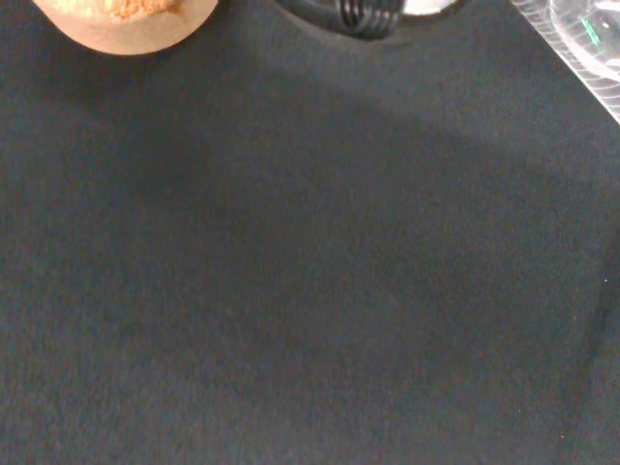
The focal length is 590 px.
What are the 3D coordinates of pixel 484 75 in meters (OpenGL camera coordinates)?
(0.070, 0.065, -0.243)

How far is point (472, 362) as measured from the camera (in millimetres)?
232

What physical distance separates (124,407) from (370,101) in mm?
153

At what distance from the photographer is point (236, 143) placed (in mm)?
236

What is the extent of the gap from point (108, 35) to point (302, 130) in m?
0.079

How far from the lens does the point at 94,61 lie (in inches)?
9.33

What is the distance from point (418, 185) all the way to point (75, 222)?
13.5 centimetres

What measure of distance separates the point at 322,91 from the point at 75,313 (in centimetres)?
13.0

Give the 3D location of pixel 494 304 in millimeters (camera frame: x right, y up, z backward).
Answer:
(72, -28, -235)

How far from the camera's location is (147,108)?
236 millimetres

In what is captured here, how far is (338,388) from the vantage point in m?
0.229

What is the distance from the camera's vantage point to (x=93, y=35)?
216 millimetres

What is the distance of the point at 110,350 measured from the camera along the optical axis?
0.744 ft

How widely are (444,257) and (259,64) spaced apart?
0.107 m

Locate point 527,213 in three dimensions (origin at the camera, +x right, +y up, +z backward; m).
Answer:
(0.086, 0.008, -0.239)

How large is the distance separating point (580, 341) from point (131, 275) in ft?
0.583

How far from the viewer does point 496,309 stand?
23.5 centimetres

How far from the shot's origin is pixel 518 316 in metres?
0.235
